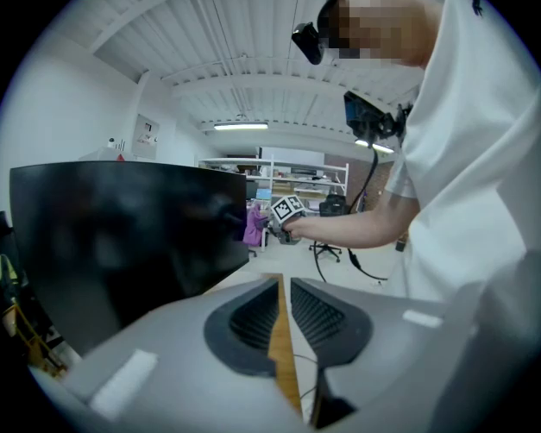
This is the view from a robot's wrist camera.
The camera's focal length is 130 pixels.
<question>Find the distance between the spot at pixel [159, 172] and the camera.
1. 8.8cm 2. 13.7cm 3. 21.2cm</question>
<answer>3</answer>
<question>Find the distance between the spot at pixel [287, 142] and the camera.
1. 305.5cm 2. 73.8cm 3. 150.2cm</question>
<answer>1</answer>
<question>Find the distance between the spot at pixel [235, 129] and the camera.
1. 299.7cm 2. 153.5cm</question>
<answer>1</answer>
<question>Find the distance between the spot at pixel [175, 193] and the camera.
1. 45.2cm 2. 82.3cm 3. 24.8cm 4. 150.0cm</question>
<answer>3</answer>
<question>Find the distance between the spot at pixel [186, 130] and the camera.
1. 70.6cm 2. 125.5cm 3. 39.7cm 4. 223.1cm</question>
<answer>4</answer>
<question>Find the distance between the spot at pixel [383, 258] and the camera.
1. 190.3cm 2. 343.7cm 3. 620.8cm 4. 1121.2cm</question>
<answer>1</answer>
